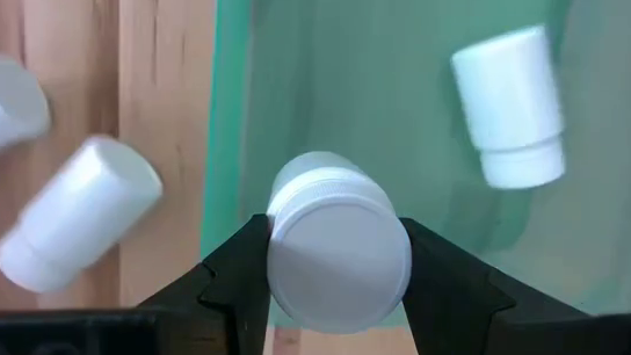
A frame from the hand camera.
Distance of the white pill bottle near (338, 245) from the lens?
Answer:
91 mm.
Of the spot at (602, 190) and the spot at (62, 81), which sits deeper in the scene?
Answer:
The spot at (602, 190).
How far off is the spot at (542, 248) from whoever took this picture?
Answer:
229 mm.
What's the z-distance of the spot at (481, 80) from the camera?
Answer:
171 mm.
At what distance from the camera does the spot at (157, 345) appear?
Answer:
37 mm.
